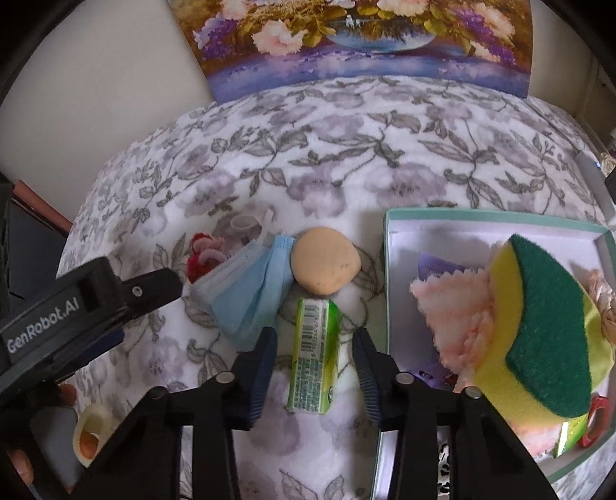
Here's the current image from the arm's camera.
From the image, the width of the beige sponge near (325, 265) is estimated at 5.0cm.
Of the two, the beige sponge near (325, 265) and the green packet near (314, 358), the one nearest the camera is the green packet.
